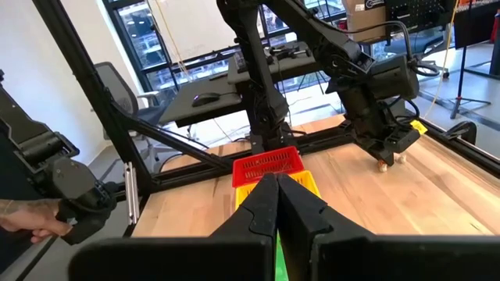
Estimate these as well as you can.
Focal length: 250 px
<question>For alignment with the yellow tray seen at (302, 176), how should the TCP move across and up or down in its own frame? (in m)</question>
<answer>0.084 metres to the right; 0.191 metres down.</answer>
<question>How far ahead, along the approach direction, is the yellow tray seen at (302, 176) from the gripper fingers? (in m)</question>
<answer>About 0.352 metres.</answer>
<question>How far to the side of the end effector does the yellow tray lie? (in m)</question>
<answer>0.084 metres to the right.</answer>
